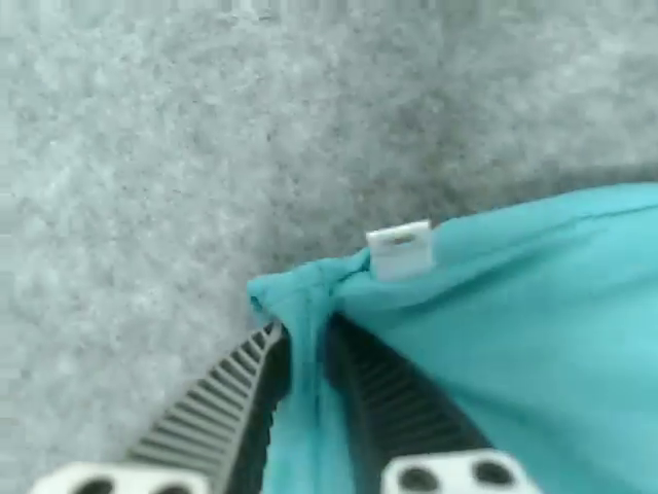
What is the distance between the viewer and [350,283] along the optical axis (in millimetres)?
121

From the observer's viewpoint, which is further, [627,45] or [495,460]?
[627,45]

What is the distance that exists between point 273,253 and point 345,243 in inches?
0.83

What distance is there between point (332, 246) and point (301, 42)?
5.7 cm

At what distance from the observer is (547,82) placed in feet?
0.391

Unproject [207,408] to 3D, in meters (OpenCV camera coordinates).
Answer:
(-0.022, 0.033, 0.093)

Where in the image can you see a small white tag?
(398, 251)

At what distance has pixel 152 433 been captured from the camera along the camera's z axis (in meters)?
0.087

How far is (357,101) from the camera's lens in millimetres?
127

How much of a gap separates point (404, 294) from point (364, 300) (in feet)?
0.034

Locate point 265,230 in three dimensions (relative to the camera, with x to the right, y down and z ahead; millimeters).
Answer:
(-15, -4, 134)

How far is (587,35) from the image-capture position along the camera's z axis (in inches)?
4.58

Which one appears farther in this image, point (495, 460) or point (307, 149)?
point (307, 149)

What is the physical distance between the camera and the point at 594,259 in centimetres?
10.7

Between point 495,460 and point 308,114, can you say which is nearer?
point 495,460

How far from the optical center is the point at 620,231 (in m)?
0.106

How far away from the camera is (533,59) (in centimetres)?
11.9

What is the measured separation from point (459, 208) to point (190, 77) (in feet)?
0.276
